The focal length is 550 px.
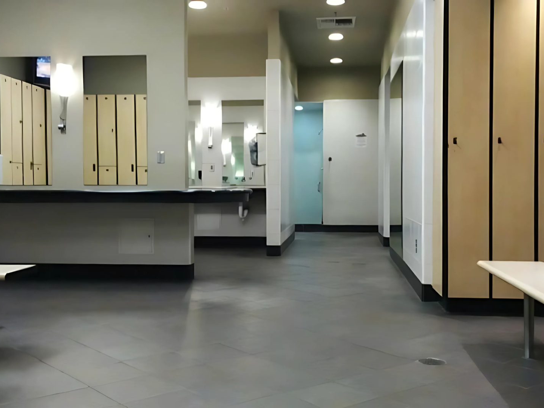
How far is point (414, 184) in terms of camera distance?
561 cm

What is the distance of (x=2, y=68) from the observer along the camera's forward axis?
6.05 metres

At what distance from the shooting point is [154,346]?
11.4 ft

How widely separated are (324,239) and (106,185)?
530 cm

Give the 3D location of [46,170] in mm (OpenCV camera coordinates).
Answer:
(-2482, -367, 6045)

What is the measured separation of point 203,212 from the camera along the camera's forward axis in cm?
942

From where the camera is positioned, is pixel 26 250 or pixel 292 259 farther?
pixel 292 259

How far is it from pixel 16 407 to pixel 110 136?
3901mm

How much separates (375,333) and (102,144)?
12.2ft

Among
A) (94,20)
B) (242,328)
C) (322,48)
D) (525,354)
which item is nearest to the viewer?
(525,354)

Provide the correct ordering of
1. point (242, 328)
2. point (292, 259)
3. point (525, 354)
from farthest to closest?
point (292, 259) > point (242, 328) > point (525, 354)

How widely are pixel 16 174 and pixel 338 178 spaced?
6755mm

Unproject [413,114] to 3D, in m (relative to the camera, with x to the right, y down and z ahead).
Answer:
(1.46, -0.93, 5.66)

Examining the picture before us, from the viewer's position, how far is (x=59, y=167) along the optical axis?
238 inches

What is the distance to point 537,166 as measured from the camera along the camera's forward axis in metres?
4.28

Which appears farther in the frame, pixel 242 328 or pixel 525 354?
pixel 242 328

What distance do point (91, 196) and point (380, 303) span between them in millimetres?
2931

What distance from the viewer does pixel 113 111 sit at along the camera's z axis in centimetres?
594

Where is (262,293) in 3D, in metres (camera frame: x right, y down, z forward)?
(-0.09, 0.86, 5.27)

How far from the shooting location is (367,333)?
151 inches

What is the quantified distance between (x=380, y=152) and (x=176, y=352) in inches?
309

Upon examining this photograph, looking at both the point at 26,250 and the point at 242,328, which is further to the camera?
the point at 26,250

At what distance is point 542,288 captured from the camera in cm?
254
